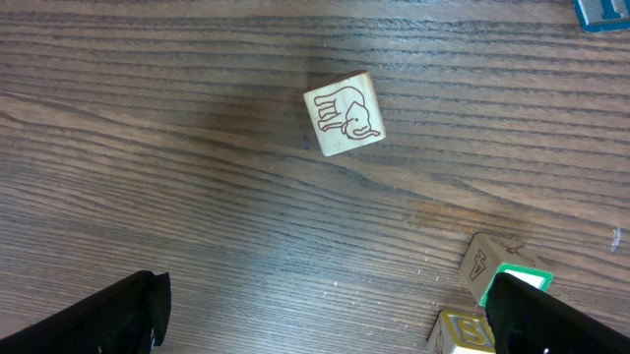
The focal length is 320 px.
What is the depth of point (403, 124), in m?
0.171
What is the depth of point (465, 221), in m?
0.189
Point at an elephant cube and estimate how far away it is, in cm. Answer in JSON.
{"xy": [344, 115], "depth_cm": 13.9}
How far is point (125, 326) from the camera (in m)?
0.078
